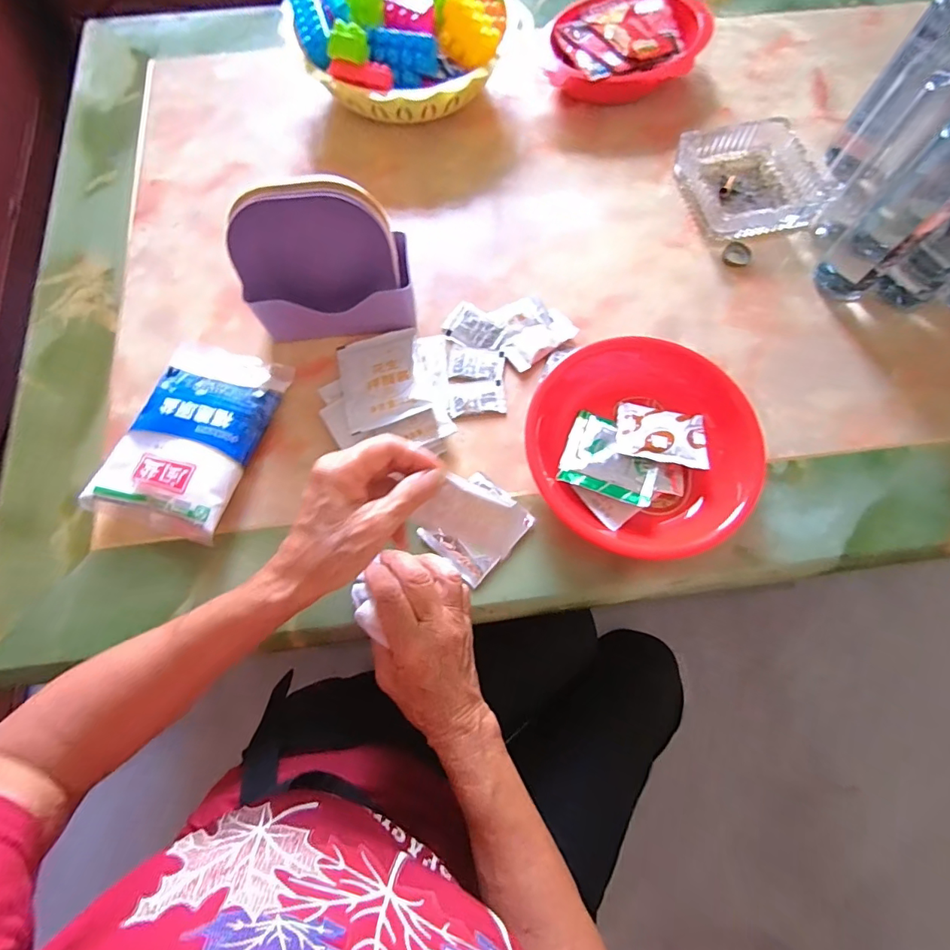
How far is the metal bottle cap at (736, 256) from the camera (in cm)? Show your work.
Edges: (721, 254), (752, 254)
Physical span ≈ 3.2 cm
Apparent span = 752 − 721 = 31 px
Focal length ≈ 490 px
Depth = focal length × physical span / apparent span = 490 × 3.2 / 31 = 50.6 cm
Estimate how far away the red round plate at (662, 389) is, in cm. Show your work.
Edges: (525, 448), (766, 450)
Physical span ≈ 20.5 cm
Apparent span = √((766 − 525)² + (450 − 448)²) = 241 px
Depth = focal length × physical span / apparent span = 490 × 20.5 / 241 = 41.7 cm
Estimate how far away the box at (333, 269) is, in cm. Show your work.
Edges: (227, 254), (407, 254)
Physical span ≈ 15.3 cm
Apparent span = 407 − 227 = 180 px
Depth = focal length × physical span / apparent span = 490 × 15.3 / 180 = 41.6 cm
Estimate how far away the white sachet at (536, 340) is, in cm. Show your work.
Edges: (509, 362), (568, 318)
Physical span ≈ 7.1 cm
Apparent span = √((568 − 509)² + (362 − 318)²) = 74 px
Depth = focal length × physical span / apparent span = 490 × 7.1 / 74 = 47.0 cm
